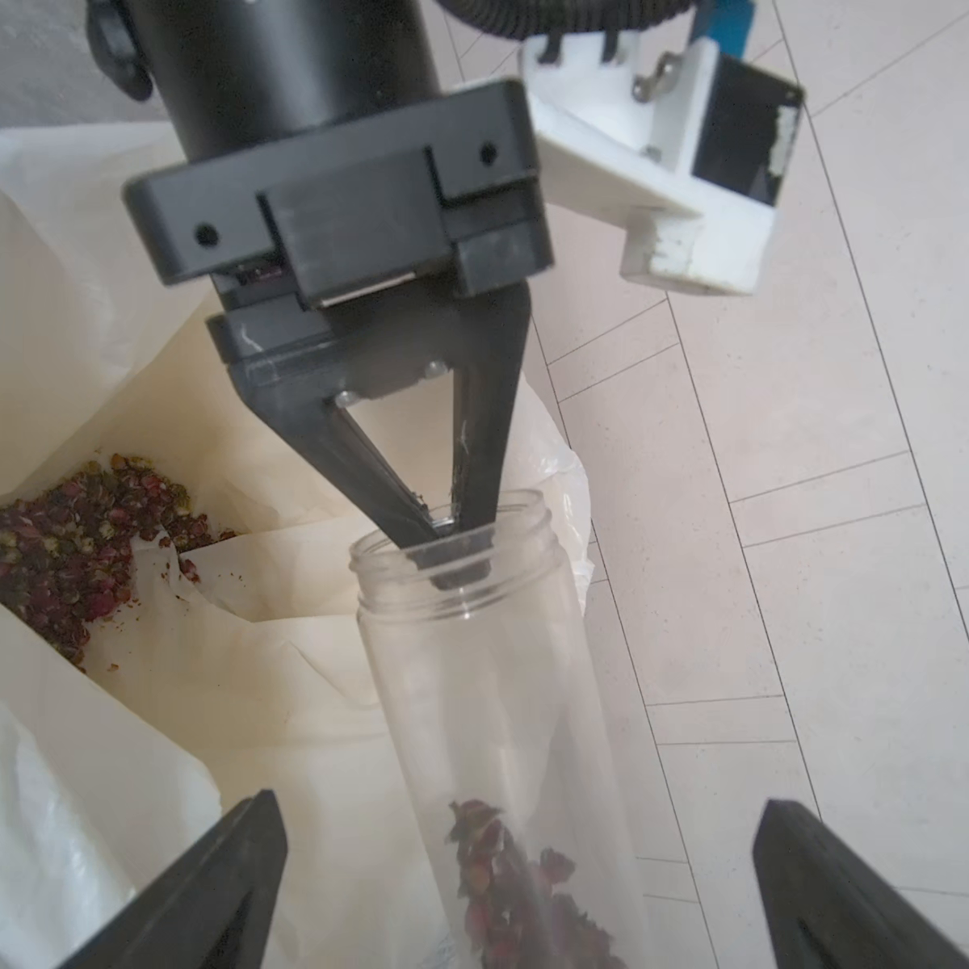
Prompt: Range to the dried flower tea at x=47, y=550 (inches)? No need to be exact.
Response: 14 in.

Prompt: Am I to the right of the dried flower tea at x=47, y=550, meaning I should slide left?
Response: Yes.

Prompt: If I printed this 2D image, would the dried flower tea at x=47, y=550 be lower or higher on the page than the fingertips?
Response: Higher.

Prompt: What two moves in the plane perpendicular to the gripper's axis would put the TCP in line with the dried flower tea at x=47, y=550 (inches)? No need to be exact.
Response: 12 in left; 3 in down.

